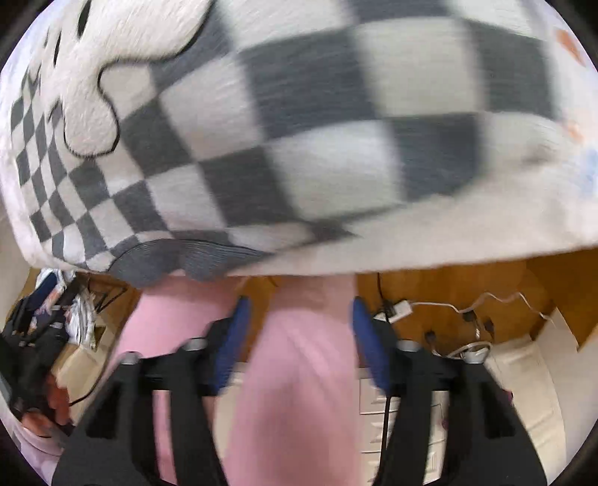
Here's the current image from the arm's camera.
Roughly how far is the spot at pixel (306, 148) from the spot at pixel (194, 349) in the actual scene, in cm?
Approx. 8 cm
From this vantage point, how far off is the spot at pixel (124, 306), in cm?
Approx. 107 cm
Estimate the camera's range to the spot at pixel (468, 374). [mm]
Approx. 61 mm
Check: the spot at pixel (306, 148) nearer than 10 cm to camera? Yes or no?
Yes
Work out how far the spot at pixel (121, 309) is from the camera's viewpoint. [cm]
Approx. 110 cm
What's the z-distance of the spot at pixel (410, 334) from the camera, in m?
Approx. 0.85 m
